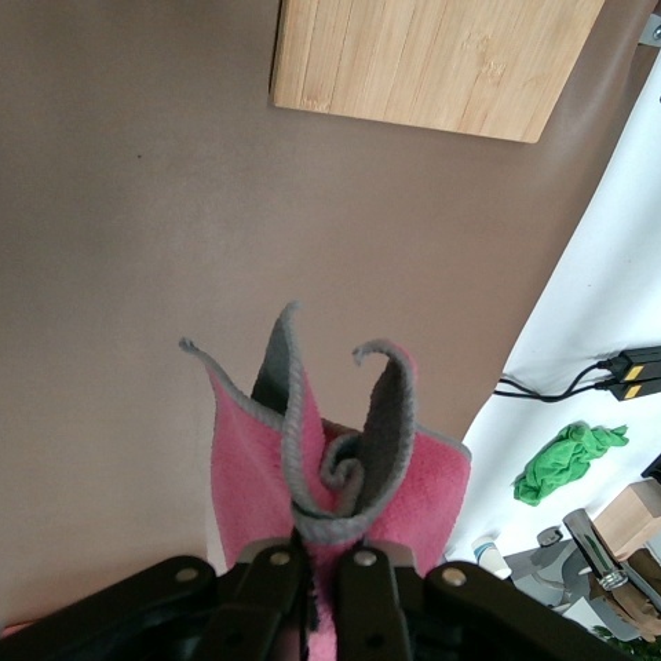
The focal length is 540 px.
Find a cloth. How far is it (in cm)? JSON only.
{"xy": [562, 462], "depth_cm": 96.2}
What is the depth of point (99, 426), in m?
0.540
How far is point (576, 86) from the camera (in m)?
0.452
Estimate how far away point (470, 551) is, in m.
1.204
